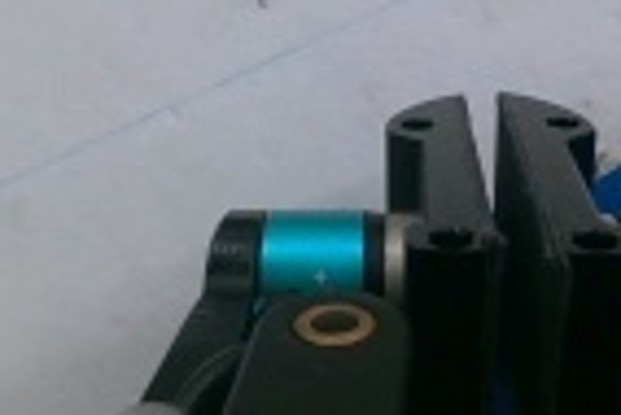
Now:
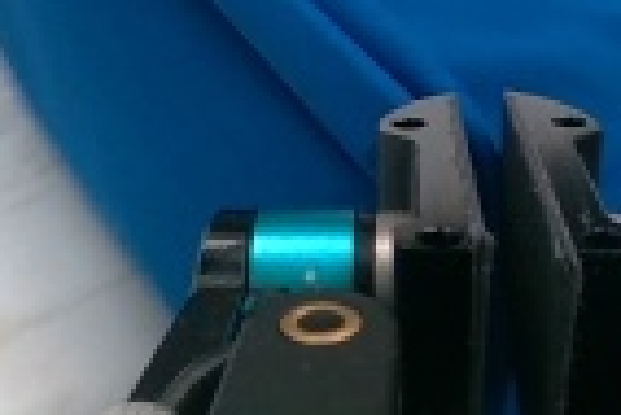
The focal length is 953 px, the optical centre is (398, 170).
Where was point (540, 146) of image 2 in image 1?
on the gripper
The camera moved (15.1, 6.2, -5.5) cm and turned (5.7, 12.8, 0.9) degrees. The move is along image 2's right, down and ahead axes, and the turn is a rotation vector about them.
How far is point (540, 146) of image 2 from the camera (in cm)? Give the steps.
Match in image 1: it moves with the camera, so can't triangulate
Depth by eye ≈ 10.1 cm
